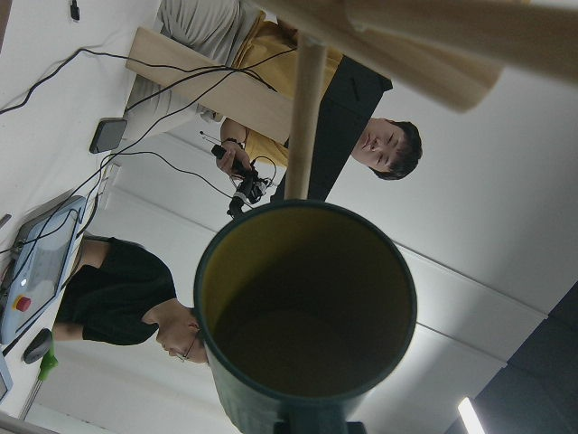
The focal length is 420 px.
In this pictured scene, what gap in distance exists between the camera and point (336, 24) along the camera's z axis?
12.2 cm

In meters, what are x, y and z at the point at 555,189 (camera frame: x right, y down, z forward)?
(1.538, -0.173, 2.418)

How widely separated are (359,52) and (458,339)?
9.925 feet

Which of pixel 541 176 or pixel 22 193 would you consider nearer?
pixel 22 193

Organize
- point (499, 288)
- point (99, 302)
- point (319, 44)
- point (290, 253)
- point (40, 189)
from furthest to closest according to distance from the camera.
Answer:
1. point (499, 288)
2. point (99, 302)
3. point (40, 189)
4. point (290, 253)
5. point (319, 44)

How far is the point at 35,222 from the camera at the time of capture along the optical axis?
2.648 ft

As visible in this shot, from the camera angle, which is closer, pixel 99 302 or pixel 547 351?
pixel 99 302

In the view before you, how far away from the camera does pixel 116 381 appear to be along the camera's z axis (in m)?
2.498

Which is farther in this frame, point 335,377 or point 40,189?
point 40,189

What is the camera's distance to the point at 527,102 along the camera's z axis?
2234mm

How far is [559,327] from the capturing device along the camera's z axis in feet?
9.085

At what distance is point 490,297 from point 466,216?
1.994 feet

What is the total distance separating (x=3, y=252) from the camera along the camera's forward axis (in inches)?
30.29

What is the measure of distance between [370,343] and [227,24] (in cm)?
130.9

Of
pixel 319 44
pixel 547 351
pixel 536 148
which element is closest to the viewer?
pixel 319 44

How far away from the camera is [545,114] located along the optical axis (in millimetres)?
2258

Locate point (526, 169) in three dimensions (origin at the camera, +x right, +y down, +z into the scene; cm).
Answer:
(133.9, -28.2, 237.4)

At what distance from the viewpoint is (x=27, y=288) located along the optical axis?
34.44 inches

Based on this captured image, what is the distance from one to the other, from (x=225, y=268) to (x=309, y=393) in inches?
2.46

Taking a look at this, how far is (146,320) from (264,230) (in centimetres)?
162.8

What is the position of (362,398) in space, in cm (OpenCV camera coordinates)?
(2.1, 5.2, 12.2)

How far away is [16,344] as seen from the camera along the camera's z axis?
1041mm

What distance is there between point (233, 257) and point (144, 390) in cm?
271.1
